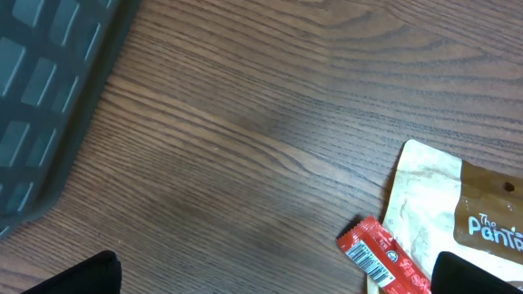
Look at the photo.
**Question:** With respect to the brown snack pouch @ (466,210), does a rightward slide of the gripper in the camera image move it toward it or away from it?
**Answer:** toward it

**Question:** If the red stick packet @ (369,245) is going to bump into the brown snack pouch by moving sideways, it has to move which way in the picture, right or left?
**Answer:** right

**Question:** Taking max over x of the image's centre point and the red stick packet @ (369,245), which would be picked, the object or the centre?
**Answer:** the object

